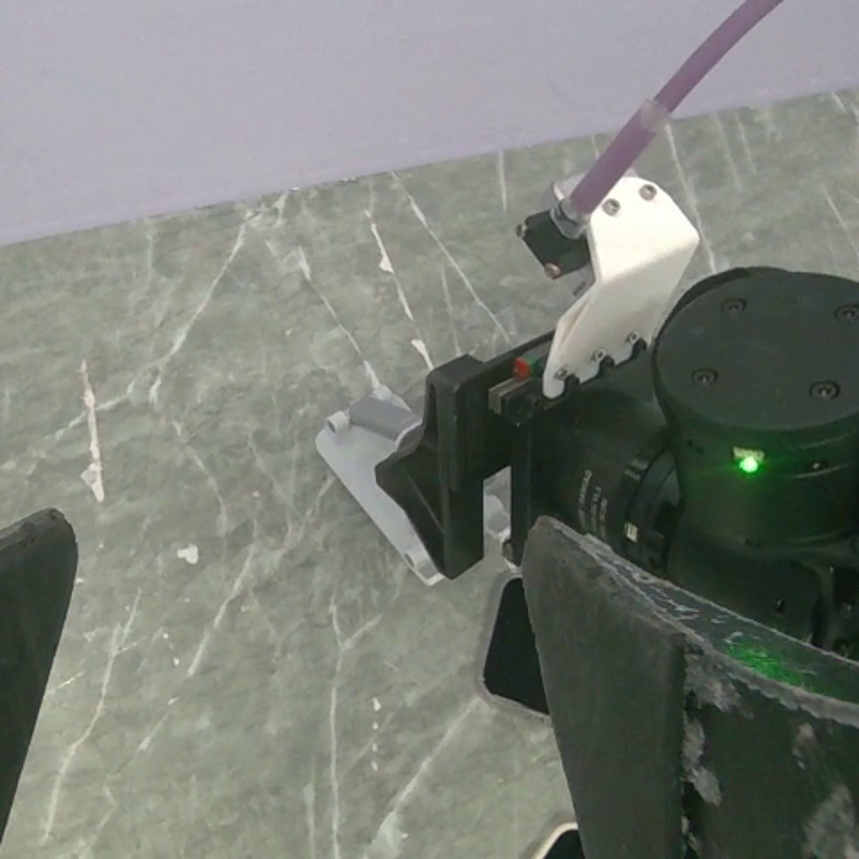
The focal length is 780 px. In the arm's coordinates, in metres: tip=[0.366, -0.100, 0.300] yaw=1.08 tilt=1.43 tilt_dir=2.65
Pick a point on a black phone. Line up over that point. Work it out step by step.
Black phone: pixel (510, 654)
Spot straight below the gripper: (303, 756)
Error right in the picture ≈ 0.111 m
Error up in the picture ≈ 0.053 m
Picture right, in the arm's axes = (cos(yaw), sin(yaw)) = (cos(1.08), sin(1.08)) = (0.471, 0.882)
Picture up, in the arm's axes = (-sin(yaw), cos(yaw)) = (-0.882, 0.471)
Move = error right · picture right + error up · picture up = 0.111 · (0.471, 0.882) + 0.053 · (-0.882, 0.471) = (0.006, 0.123) m
New position = tip + move = (0.366, -0.100) + (0.006, 0.123) = (0.372, 0.023) m
Distance to move = √(0.006² + 0.123²) = 0.123 m
Lined up before the move (within 0.02 m)? 0.123 ≥ 0.02, so no
